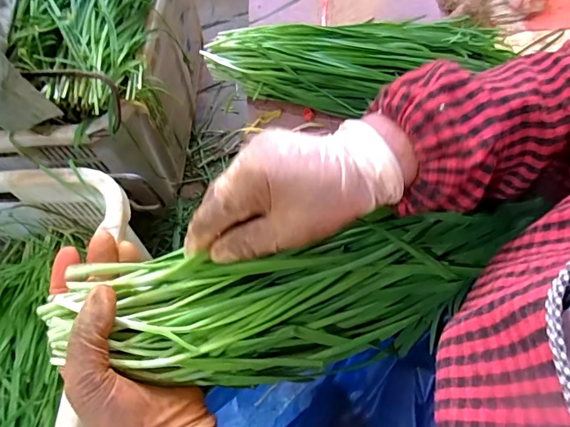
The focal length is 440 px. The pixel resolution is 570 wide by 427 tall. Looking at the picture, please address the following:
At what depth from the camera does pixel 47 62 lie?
592mm

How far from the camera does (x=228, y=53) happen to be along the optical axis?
2.118ft

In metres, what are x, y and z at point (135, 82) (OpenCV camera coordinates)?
(-0.213, -0.187, 0.621)

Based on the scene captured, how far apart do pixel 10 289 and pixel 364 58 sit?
61.7 cm

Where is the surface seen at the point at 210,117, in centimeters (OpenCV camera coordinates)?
(-17.4, -22.7, 102.5)

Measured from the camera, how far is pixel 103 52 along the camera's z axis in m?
0.60

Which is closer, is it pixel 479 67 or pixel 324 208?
pixel 324 208

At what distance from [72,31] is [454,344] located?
24.12 inches

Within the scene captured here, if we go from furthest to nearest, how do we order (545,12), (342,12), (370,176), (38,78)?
(545,12) → (342,12) → (38,78) → (370,176)

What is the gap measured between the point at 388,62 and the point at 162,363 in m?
0.51

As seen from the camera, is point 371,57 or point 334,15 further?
point 334,15

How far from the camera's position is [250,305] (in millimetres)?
301

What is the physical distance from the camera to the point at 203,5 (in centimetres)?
114.4

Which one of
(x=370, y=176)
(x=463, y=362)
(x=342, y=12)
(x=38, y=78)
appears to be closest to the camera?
(x=463, y=362)

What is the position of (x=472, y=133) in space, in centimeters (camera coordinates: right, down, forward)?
(11.6, -5.0, 26.9)

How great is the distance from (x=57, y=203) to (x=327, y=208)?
49.2 cm

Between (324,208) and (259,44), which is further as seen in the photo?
(259,44)

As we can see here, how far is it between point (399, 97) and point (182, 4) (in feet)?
2.54

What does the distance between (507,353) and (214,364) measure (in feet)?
0.58

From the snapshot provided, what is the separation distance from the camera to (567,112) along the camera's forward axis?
10.87 inches

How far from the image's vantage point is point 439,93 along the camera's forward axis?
0.27 metres

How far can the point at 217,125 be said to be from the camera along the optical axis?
1019 mm

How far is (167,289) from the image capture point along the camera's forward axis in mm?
296
